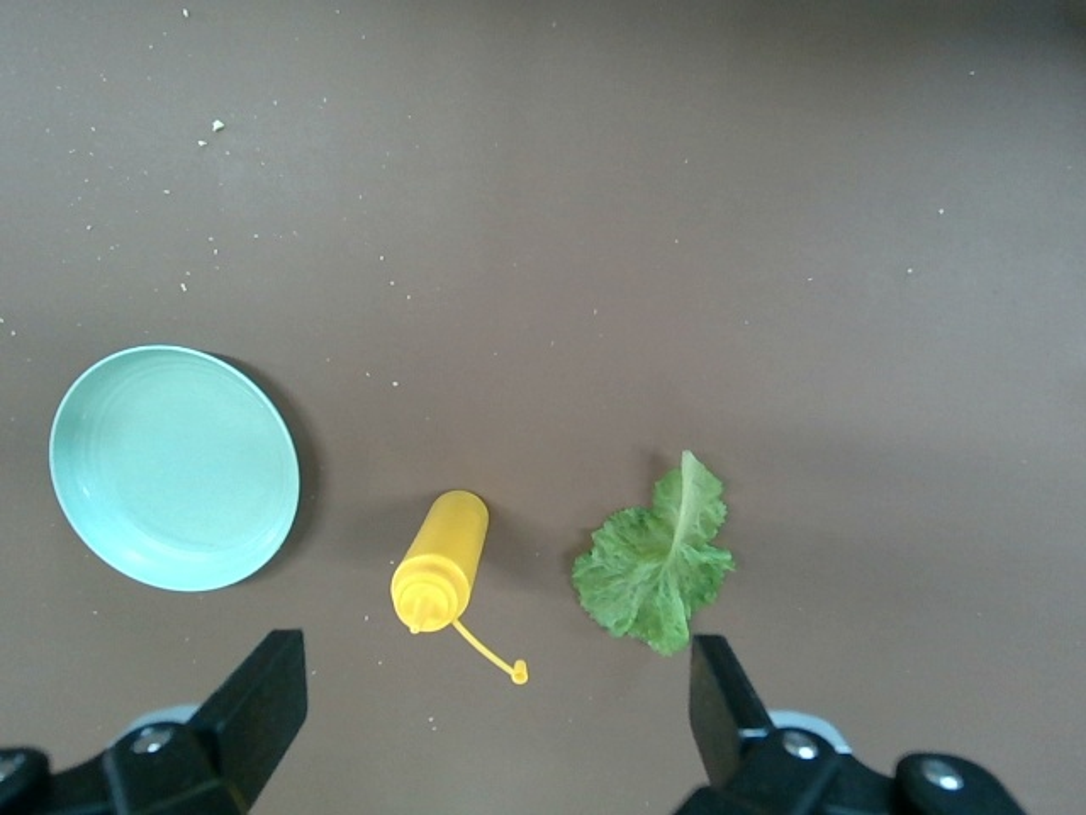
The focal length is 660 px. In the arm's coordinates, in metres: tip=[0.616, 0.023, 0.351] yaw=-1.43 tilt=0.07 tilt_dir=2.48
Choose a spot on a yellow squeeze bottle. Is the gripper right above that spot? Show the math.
Yellow squeeze bottle: pixel (435, 576)
Where the gripper would land: (550, 415)
Offset right in the picture: about -0.062 m
Offset up in the picture: about -0.070 m
Picture right, in the arm's axes = (cos(yaw), sin(yaw)) = (cos(-1.43), sin(-1.43)) = (0.140, -0.990)
Picture up, in the arm's axes = (-sin(yaw), cos(yaw)) = (0.990, 0.140)
Move = offset right * picture right + offset up * picture up = -0.062 * (0.140, -0.990) + (-0.070) * (0.990, 0.140) = (-0.078, 0.052) m
New position = tip + move = (0.616, 0.023) + (-0.078, 0.052) = (0.538, 0.075) m
Distance to move = sqrt((-0.078)^2 + 0.052^2) = 0.094 m
Lined up (within 0.02 m)? 0.094 >= 0.02, so no
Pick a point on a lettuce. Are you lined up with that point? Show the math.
Lettuce: pixel (654, 567)
Where the gripper would land: (550, 415)
Offset right in the picture: about 0.079 m
Offset up in the picture: about -0.117 m
Picture right, in the arm's axes = (cos(yaw), sin(yaw)) = (cos(-1.43), sin(-1.43)) = (0.140, -0.990)
Picture up, in the arm's axes = (-sin(yaw), cos(yaw)) = (0.990, 0.140)
Move = offset right * picture right + offset up * picture up = 0.079 * (0.140, -0.990) + (-0.117) * (0.990, 0.140) = (-0.105, -0.095) m
New position = tip + move = (0.616, 0.023) + (-0.105, -0.095) = (0.511, -0.072) m
Distance to move = sqrt((-0.105)^2 + (-0.095)^2) = 0.142 m
Lined up (within 0.02 m)? 0.142 >= 0.02, so no
